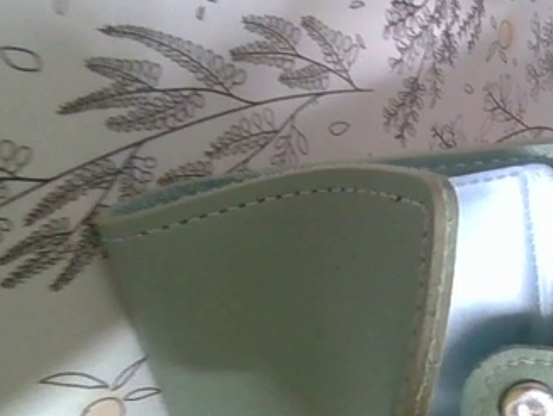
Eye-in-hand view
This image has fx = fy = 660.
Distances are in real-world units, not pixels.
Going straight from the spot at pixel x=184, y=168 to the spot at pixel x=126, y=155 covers 1.2 cm.
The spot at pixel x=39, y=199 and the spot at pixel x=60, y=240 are 0.7 cm apart.
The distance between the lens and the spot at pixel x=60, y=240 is 10.4 cm.
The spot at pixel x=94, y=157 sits 10.6 cm from the camera.
